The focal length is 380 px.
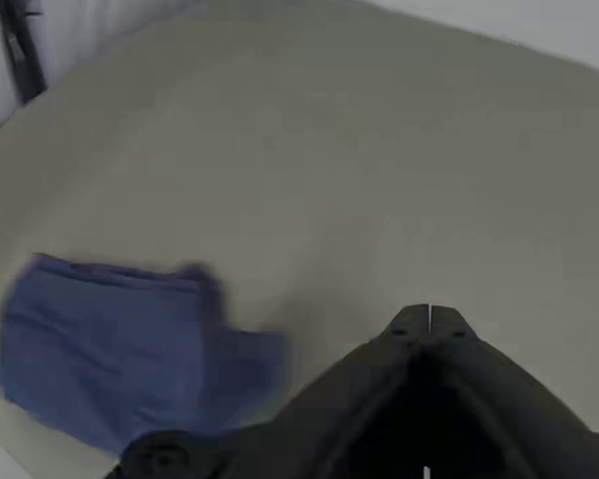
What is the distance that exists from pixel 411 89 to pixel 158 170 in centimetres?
44.8

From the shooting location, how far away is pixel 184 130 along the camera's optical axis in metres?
0.498

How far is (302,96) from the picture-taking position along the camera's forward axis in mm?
571

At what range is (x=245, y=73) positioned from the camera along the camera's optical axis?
603 mm

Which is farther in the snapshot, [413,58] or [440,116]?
[413,58]

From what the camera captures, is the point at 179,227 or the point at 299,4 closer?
the point at 179,227

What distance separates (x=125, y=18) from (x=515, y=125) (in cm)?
95.7

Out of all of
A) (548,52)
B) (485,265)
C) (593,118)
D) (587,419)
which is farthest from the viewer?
(548,52)

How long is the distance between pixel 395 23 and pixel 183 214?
79.1 cm

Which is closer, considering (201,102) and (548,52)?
(201,102)

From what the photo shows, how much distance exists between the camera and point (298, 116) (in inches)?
21.09

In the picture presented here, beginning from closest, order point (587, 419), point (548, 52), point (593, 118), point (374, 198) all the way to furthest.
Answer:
point (587, 419), point (374, 198), point (593, 118), point (548, 52)

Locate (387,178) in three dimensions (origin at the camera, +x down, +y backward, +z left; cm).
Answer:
(-7.5, -46.4, -11.0)

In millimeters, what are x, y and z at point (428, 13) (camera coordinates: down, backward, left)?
(-637, -895, -334)

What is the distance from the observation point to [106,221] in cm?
40.0

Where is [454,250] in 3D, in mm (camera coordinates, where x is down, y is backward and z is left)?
(16, -394, -167)

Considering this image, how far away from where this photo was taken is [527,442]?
5.5 centimetres

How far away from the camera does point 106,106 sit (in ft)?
1.714

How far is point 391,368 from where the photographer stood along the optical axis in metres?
0.088

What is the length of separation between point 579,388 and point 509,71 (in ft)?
2.538

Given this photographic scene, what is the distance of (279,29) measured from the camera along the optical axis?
737 millimetres

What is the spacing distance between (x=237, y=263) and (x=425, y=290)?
18.6 centimetres

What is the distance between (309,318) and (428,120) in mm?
383
